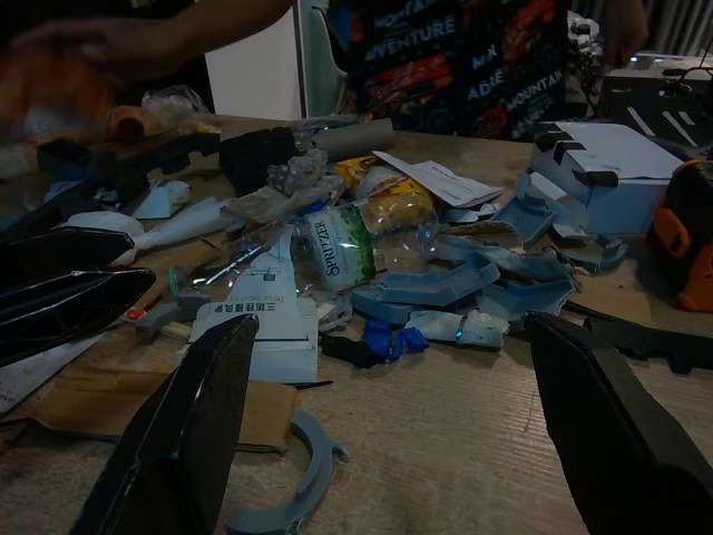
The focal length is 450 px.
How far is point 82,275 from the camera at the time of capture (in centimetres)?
16.7

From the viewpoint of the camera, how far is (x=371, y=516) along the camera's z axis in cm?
20.2

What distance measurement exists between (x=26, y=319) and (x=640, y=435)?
0.176 m

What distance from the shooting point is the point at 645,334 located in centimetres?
28.5

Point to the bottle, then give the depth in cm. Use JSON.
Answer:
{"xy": [357, 244], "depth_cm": 31.7}

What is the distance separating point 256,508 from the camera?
206 millimetres

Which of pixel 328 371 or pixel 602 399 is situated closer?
pixel 602 399

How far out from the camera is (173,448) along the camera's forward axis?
64 mm

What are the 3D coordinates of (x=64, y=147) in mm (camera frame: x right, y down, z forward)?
(-289, -117, 446)

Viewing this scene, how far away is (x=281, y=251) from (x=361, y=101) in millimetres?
520

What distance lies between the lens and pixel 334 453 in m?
0.224

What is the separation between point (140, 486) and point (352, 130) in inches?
19.21

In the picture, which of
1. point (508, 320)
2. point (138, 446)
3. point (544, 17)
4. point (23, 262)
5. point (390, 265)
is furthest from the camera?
point (544, 17)

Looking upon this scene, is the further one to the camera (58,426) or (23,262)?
(58,426)

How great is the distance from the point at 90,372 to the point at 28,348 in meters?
0.125

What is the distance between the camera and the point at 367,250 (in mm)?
319

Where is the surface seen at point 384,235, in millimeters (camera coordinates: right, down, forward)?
(21, -22, 336)

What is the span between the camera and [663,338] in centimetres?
28.3
